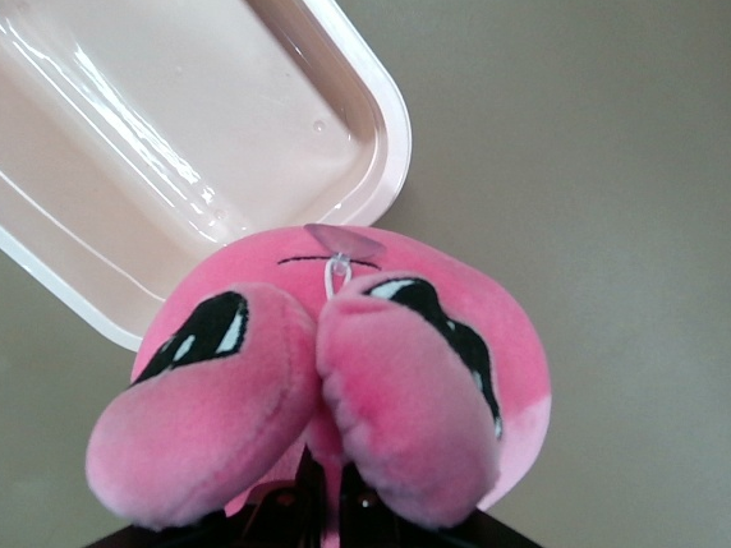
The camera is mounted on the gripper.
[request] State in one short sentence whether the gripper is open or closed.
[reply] The gripper is closed around part of the plush toy.
[request] Between the surface at column 207, row 325 and the surface at column 644, row 143, which is further from where the shot was taken? Format: JSON
[reply] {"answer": "surface at column 644, row 143"}
[request] How far apart, point to point, are the toy seen at column 385, row 372 and the surface at column 689, row 144 (cm)? Format: JSON
[reply] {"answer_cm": 44.0}
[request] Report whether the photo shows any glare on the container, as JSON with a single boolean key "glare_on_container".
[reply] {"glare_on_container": true}
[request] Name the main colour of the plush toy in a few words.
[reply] Bright pink.
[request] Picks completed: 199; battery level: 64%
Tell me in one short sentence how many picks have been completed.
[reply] 199 picks have been completed.
